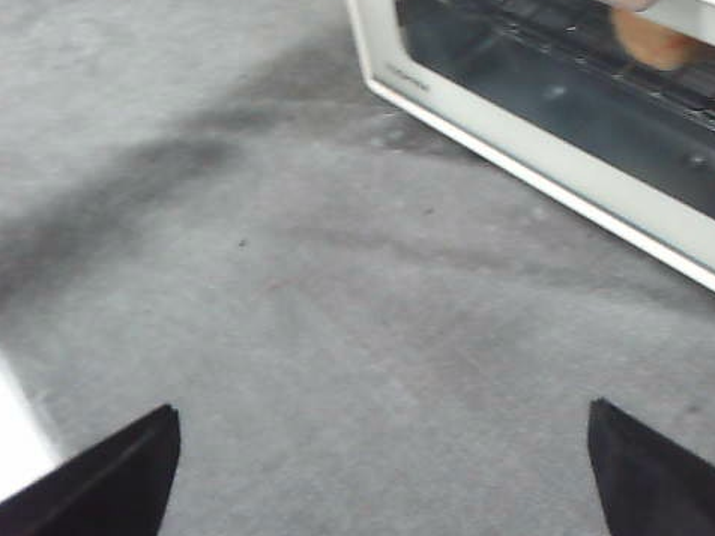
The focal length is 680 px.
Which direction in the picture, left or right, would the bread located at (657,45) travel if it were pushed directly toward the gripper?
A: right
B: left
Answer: B
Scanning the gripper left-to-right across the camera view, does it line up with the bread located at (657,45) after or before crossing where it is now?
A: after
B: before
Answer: A
